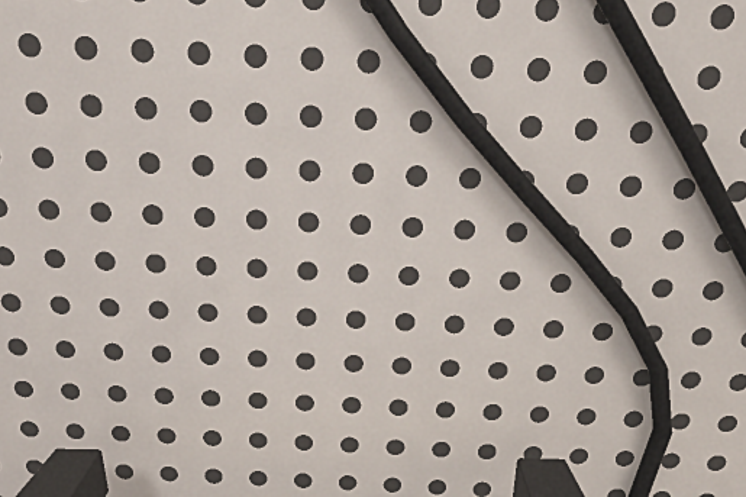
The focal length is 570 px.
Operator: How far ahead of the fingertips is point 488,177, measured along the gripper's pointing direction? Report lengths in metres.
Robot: 0.011 metres forward.
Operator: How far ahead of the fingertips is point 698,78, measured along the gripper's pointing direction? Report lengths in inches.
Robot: Point 698,78 is 0.5 inches ahead.
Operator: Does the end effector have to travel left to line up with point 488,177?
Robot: No
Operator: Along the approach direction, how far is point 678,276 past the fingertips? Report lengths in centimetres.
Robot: Around 1.1 centimetres forward.
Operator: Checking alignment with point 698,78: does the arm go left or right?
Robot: Easy: right.
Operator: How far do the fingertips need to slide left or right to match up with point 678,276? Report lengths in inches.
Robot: From here, 2.4 inches to the right.
